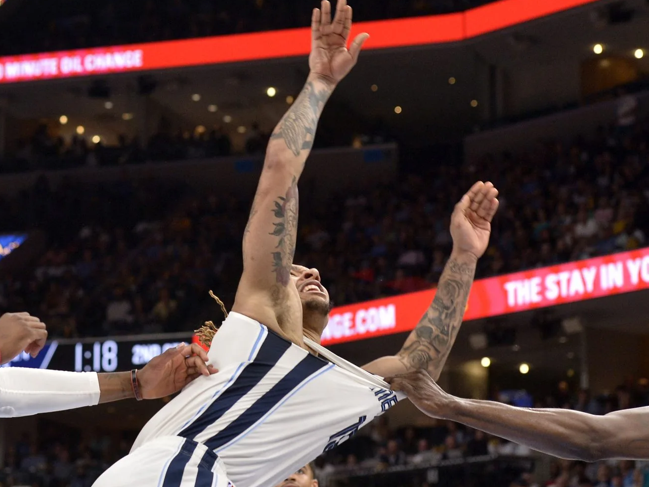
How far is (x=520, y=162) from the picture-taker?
2447 centimetres

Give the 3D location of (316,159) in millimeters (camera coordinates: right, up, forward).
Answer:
(-225, 2215, 28044)

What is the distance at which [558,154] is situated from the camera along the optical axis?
23828 mm

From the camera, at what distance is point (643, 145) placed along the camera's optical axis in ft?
72.2

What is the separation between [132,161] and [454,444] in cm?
1427

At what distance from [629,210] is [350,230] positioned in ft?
24.0

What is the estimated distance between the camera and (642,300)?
20204mm

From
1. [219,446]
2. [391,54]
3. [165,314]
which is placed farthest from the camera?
[391,54]

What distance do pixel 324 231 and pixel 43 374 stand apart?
68.6 ft

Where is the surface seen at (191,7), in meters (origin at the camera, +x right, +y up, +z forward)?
(-3.74, 6.63, 29.65)

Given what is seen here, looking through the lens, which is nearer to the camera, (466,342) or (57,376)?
(57,376)

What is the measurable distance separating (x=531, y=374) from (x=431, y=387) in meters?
20.6

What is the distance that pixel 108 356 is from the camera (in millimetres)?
21253

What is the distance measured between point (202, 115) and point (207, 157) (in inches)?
136

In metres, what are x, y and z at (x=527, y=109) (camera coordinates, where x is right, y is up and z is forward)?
(5.42, 3.57, 28.37)

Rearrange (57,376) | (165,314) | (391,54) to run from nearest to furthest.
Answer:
(57,376), (165,314), (391,54)

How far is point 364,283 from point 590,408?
19.6 feet

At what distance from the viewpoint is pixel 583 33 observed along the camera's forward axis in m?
26.9

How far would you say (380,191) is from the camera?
25853mm

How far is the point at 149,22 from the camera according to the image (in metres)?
28.7

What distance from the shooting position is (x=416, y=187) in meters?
25.6

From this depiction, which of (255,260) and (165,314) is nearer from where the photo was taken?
(255,260)

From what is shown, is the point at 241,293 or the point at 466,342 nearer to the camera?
the point at 241,293
